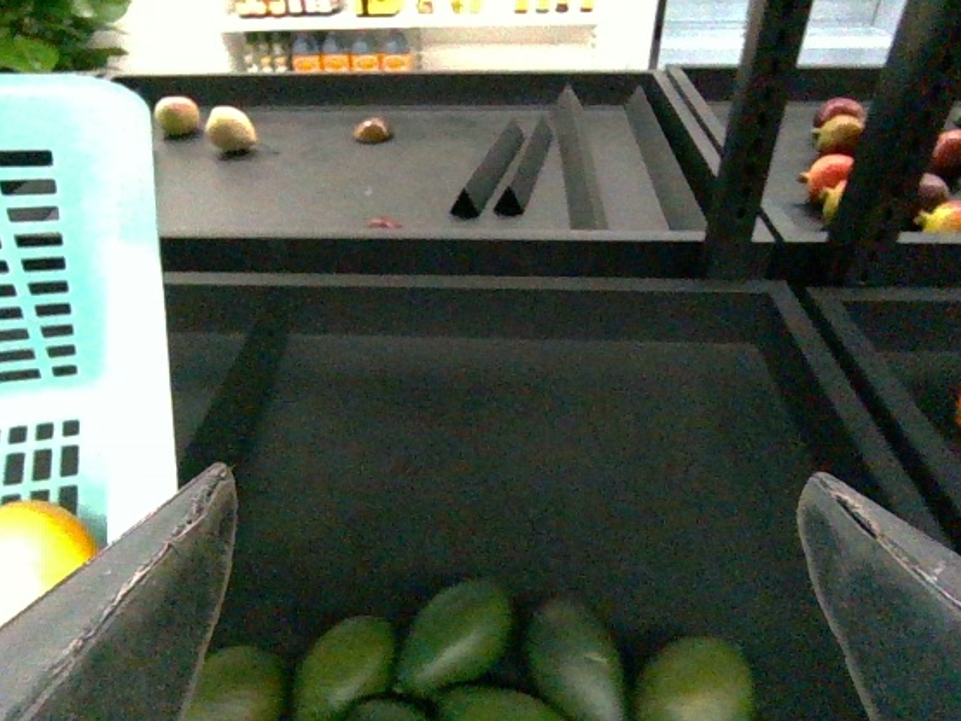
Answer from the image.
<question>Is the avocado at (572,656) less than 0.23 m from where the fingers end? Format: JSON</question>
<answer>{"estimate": false}</answer>
